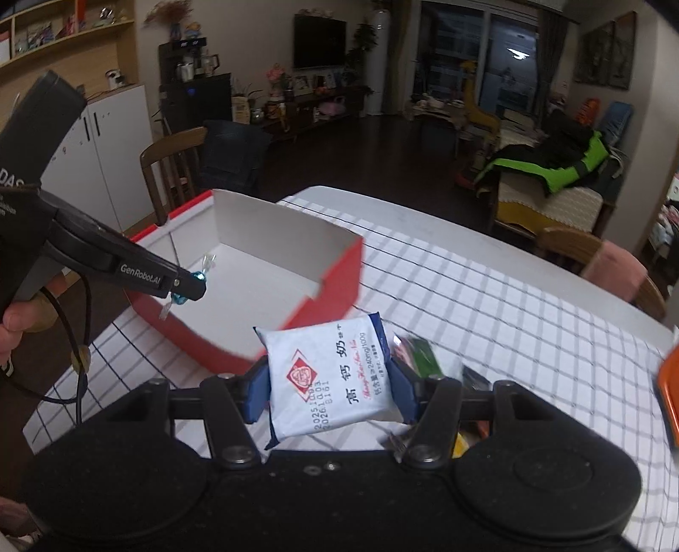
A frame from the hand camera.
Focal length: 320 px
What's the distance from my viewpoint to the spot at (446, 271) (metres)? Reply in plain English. The spot at (446, 271) has a depth from the camera of 0.500 m.
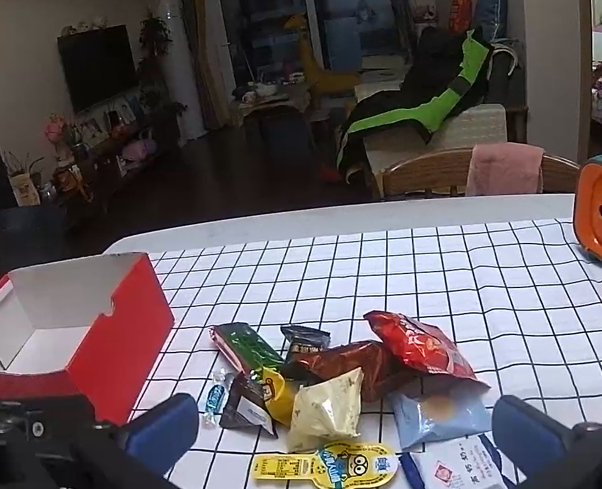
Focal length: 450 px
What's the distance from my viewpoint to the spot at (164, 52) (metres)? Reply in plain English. The spot at (164, 52) has a depth from the camera of 4.367 m.
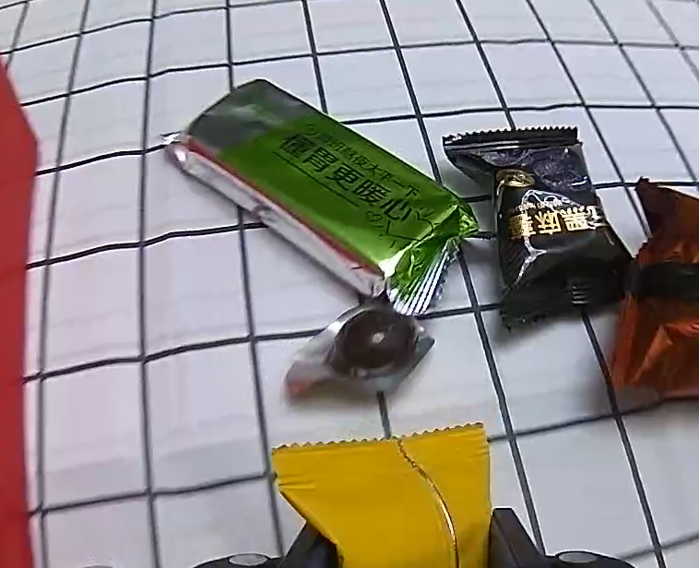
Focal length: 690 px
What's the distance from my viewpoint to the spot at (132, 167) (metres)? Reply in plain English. The spot at (132, 167) has a depth from the camera of 0.265 m.
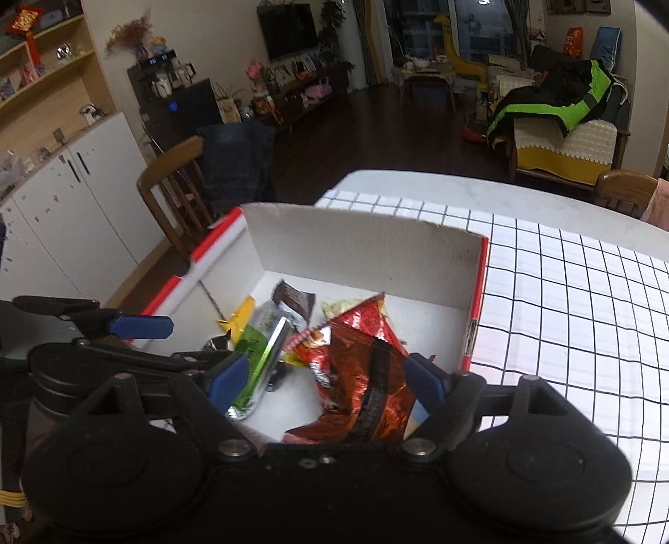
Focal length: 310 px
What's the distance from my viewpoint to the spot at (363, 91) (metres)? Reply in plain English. The spot at (363, 91) has a depth from the camera of 3.639 m.
